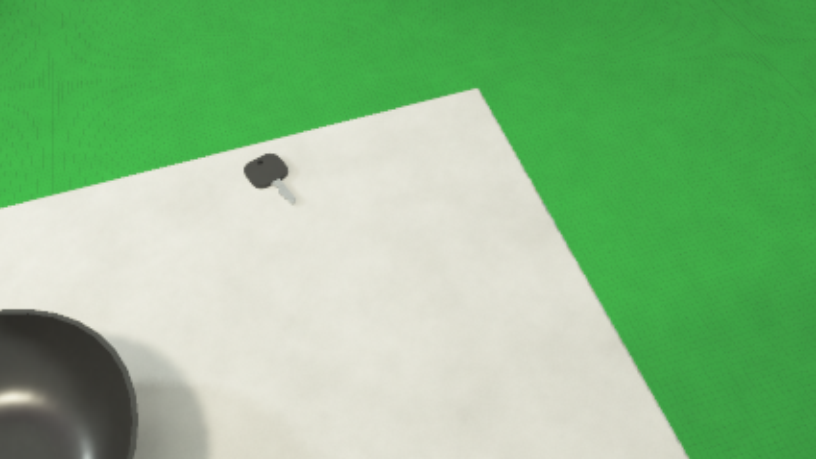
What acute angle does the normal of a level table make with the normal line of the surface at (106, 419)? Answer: 38°
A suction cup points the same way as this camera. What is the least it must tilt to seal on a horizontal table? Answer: 40°
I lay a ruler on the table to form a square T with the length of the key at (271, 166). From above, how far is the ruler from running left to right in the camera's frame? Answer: 30°
